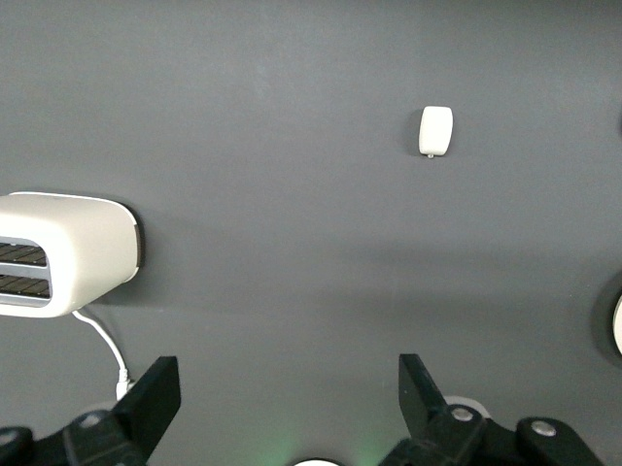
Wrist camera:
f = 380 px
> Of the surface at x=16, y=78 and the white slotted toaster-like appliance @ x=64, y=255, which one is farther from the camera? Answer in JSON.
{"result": "surface at x=16, y=78"}
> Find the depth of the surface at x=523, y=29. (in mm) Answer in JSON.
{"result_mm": 481}
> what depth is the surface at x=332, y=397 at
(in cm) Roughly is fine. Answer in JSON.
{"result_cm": 63}
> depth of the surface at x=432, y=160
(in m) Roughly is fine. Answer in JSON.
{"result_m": 0.53}
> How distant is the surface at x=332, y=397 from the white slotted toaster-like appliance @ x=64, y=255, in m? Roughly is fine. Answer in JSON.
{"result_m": 0.45}
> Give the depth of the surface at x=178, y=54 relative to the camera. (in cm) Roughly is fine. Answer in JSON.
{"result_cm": 53}
